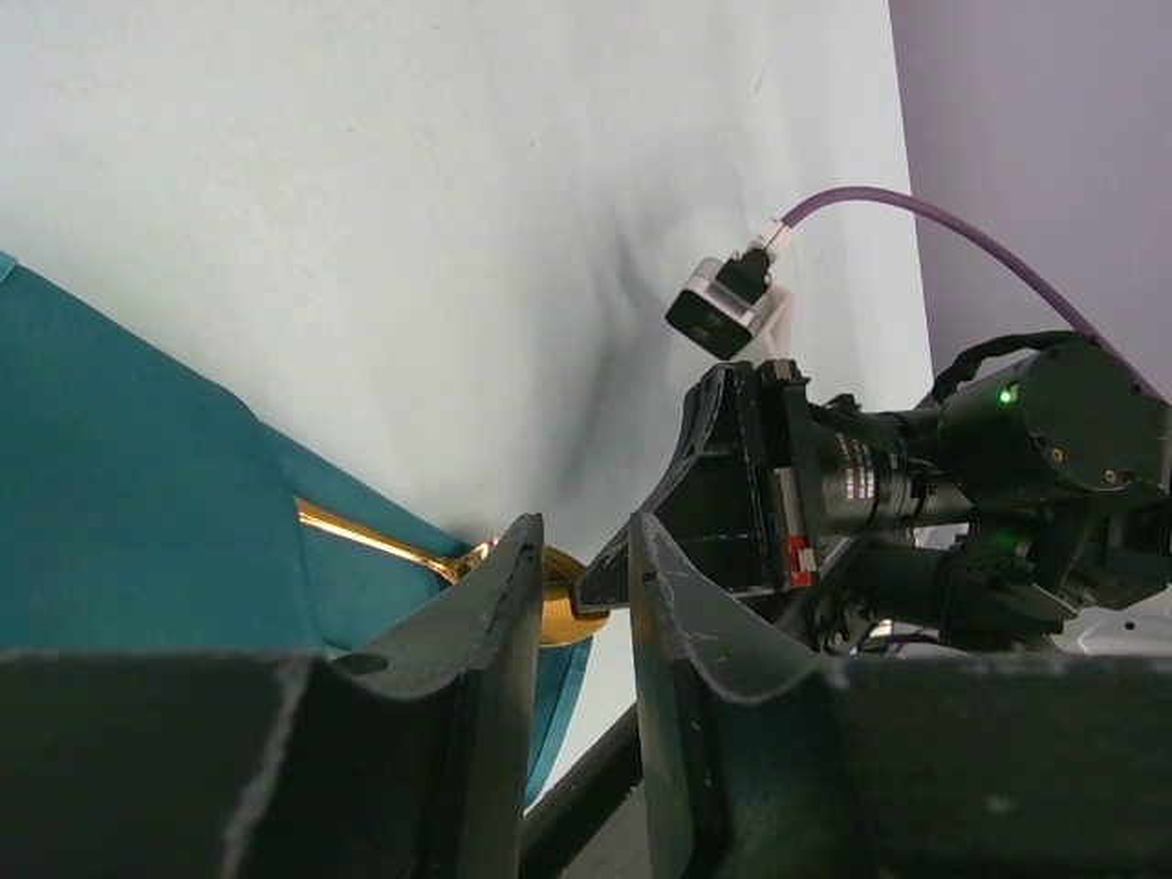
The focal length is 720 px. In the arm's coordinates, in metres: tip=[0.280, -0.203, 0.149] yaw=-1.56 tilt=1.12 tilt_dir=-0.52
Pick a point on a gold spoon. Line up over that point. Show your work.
Gold spoon: pixel (563, 630)
Spot straight below the gripper: (305, 500)
Offset right in the picture ≈ 0.100 m
Offset up in the picture ≈ -0.060 m
Picture right, in the arm's axes = (cos(yaw), sin(yaw)) = (cos(-1.56), sin(-1.56)) = (0.011, -1.000)
Picture up, in the arm's axes = (-sin(yaw), cos(yaw)) = (1.000, 0.011)
Move = offset right × picture right + offset up × picture up = 0.100 × (0.011, -1.000) + (-0.060) × (1.000, 0.011) = (-0.059, -0.101) m
Goal = tip + move = (0.280, -0.203) + (-0.059, -0.101) = (0.221, -0.304) m
Distance to move = √((-0.059)² + (-0.101)²) = 0.117 m
Lined up already (within 0.02 m)? 0.117 ≥ 0.02, so no
